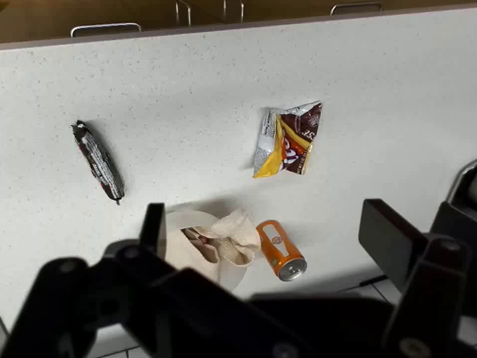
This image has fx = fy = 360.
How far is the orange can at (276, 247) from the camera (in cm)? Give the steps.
Physical span ≈ 11.2 cm
Edge pixels: (259, 223), (297, 276)
Span in pixels = √((297 - 259)² + (276 - 223)²) = 65 px
Depth = focal length × physical span / span in pixels = 360 × 11.2 / 65 = 62.0 cm
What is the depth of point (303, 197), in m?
0.68
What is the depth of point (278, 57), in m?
0.51
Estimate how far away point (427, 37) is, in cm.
56.5
